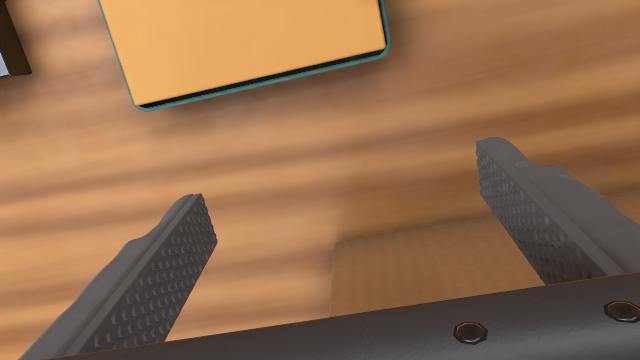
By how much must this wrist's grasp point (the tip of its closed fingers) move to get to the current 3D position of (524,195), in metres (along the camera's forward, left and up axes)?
(-0.058, -0.049, 0.002)

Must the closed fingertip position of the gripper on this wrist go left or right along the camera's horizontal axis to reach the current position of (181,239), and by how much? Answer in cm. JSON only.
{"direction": "left", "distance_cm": 5.7}

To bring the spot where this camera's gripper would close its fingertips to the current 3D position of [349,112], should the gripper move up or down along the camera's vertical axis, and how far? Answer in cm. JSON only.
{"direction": "up", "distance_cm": 5.6}

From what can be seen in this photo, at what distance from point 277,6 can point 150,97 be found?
0.342 ft

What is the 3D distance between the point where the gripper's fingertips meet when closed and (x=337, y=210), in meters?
0.177

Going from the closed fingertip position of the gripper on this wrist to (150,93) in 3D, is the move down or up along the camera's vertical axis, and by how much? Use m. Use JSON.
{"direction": "up", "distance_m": 0.064}

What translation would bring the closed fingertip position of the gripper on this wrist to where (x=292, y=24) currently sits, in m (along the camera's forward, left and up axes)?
(0.099, 0.025, 0.103)

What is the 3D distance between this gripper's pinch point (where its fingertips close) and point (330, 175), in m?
0.168

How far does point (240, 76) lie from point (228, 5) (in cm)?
4.4

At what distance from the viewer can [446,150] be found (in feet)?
1.119

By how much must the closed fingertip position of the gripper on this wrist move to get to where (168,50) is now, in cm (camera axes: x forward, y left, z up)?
(10.9, 10.6, 9.0)

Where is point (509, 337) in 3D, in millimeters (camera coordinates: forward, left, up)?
(62, -26, -22)

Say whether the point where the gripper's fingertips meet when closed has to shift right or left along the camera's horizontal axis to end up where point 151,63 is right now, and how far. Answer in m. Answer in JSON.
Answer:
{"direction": "left", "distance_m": 0.118}

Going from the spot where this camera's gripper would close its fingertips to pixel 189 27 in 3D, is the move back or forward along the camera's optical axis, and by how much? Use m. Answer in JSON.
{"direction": "forward", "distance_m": 0.104}

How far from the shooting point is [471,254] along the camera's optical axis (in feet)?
0.989

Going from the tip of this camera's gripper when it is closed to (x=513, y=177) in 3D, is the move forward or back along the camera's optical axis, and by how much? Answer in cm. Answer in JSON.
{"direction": "back", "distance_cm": 4.9}

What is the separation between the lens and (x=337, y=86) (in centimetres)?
33.3

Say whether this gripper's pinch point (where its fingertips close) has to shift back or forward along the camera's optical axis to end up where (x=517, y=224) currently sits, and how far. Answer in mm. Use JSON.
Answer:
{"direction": "back", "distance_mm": 48}

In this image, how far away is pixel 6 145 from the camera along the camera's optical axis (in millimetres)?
366

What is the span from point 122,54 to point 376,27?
6.52 inches
